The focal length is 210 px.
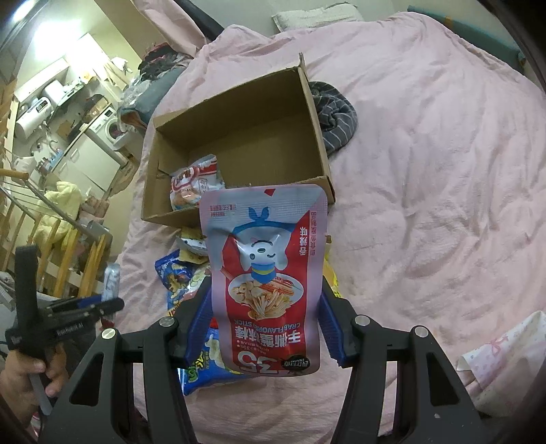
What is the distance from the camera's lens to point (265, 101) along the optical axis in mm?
298

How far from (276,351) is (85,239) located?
185.7 centimetres

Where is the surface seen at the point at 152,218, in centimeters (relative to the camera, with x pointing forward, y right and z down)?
(29.0, -17.1, -1.3)

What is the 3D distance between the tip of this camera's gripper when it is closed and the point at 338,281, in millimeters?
120

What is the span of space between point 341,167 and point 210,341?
0.946 ft

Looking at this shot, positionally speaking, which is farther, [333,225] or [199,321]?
[333,225]

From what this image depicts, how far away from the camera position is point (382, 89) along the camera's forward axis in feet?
1.102

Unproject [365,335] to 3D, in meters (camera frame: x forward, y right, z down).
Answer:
(0.064, 0.038, 0.040)

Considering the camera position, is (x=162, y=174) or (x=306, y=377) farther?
(x=162, y=174)

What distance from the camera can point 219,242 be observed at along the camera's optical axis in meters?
0.097

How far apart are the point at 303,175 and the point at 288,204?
22.3 centimetres

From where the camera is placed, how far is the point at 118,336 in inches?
2.39

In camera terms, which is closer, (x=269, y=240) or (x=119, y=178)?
(x=269, y=240)

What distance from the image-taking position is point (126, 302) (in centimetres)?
32.5

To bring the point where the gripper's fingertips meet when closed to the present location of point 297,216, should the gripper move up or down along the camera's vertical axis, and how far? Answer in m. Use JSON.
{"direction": "up", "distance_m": 0.041}

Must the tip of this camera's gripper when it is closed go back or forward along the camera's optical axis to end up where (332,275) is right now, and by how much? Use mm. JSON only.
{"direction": "forward", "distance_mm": 83}

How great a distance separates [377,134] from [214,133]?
0.298 metres

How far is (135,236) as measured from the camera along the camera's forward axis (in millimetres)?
398

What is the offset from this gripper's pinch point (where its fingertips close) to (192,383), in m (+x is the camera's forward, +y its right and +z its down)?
(0.028, -0.072, 0.119)

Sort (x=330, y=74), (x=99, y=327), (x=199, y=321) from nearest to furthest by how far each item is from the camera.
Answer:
1. (x=199, y=321)
2. (x=99, y=327)
3. (x=330, y=74)

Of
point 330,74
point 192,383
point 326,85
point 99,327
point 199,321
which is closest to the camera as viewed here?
point 199,321

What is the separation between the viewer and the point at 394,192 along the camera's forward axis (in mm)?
240

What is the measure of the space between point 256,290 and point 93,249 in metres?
1.702

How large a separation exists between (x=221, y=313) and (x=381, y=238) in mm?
201

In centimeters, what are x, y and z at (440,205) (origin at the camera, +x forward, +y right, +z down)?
(19.1, 21.6, -2.7)

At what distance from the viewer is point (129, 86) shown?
2.681 ft

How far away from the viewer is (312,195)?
9.1 centimetres
